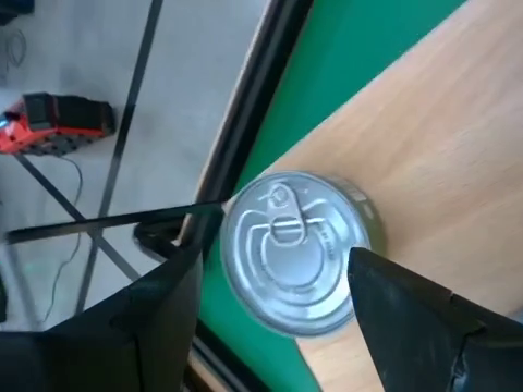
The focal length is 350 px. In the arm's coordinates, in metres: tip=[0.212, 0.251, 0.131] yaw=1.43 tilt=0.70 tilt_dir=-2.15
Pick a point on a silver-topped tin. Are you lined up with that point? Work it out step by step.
Silver-topped tin: pixel (293, 267)
Spot straight below the gripper: (360, 229)
Error right in the picture ≈ -0.036 m
Error up in the picture ≈ -0.023 m
Picture right, in the arm's axes = (cos(yaw), sin(yaw)) = (cos(1.43), sin(1.43)) = (0.140, 0.990)
Picture up, in the arm's axes = (-sin(yaw), cos(yaw)) = (-0.990, 0.140)
Move = error right × picture right + error up × picture up = -0.036 × (0.140, 0.990) + (-0.023) × (-0.990, 0.140) = (0.018, -0.039) m
Target = tip + move = (0.212, 0.251) + (0.018, -0.039) = (0.230, 0.212) m
Length of the move = √(0.018² + (-0.039)²) = 0.043 m
Lined up (within 0.02 m)? 0.043 ≥ 0.02, so no
